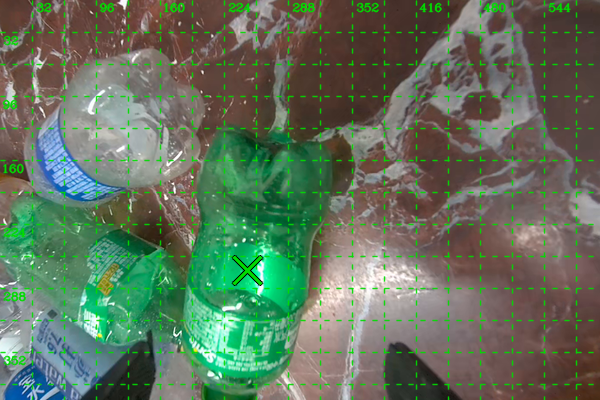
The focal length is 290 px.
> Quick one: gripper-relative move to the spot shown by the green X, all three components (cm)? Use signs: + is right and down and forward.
(-0.7, -0.4, 3.3)
